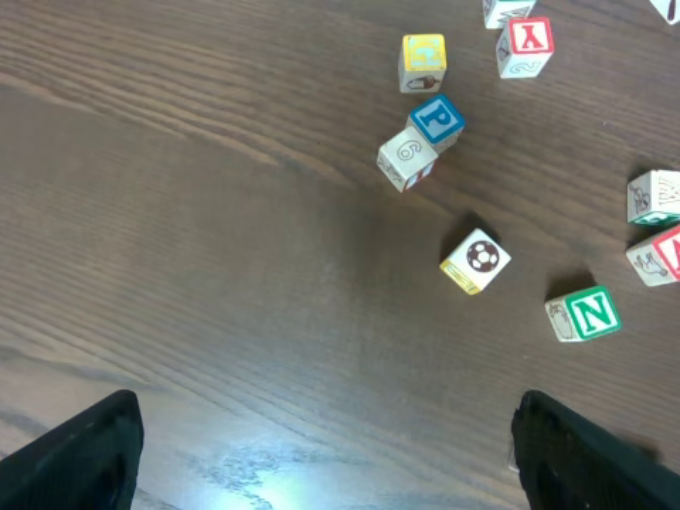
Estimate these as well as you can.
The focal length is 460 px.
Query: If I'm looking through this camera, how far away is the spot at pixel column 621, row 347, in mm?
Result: 325 mm
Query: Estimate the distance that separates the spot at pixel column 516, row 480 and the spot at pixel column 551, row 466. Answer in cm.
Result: 26.8 cm
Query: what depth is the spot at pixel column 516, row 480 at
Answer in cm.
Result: 30.7 cm
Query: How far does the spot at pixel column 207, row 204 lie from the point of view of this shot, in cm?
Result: 34.7 cm
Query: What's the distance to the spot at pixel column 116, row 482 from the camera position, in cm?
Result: 8.6 cm
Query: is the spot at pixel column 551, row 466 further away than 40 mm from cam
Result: Yes
